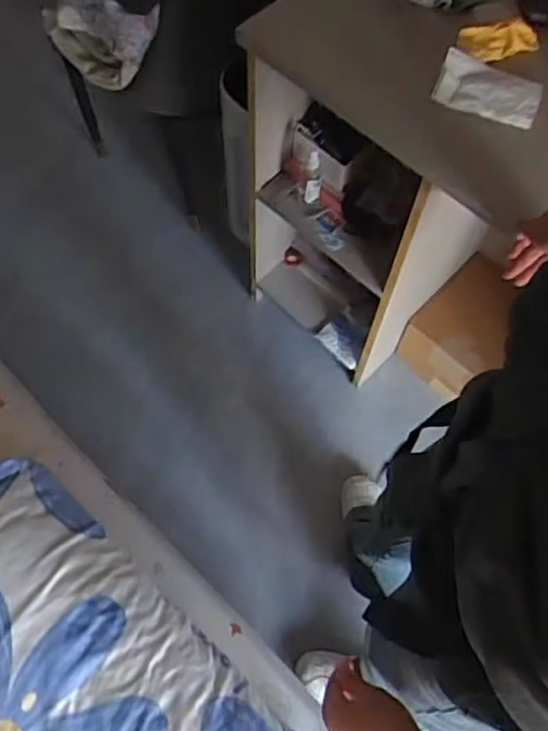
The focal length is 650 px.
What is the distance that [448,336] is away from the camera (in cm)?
134.9

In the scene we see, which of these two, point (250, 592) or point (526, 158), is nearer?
point (526, 158)

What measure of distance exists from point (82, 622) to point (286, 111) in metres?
0.910

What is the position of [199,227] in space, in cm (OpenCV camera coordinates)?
(-18.8, -35.0, 165.5)

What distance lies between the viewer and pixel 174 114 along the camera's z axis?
1.340m

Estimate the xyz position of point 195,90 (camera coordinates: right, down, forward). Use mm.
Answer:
(-157, -551, 1307)

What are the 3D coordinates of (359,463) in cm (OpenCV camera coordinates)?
(19.0, 21.7, 144.4)

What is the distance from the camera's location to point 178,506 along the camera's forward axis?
136.3cm

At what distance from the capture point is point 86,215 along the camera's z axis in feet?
5.637

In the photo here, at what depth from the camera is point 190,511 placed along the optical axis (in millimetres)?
1365

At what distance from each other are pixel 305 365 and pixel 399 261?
0.456m

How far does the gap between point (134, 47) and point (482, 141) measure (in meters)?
0.599

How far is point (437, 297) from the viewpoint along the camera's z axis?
1.355 metres

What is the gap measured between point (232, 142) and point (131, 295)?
557 mm

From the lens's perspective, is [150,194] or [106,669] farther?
[150,194]

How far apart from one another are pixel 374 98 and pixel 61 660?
2.543 feet

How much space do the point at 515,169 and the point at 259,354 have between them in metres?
0.722

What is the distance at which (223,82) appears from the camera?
1136mm

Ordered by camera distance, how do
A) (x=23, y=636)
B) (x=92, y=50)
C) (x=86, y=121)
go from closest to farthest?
1. (x=23, y=636)
2. (x=92, y=50)
3. (x=86, y=121)

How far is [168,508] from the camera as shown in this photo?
53.49 inches

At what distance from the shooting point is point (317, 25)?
34.86 inches

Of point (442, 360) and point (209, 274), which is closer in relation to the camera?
point (442, 360)

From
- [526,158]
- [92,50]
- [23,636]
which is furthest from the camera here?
[92,50]
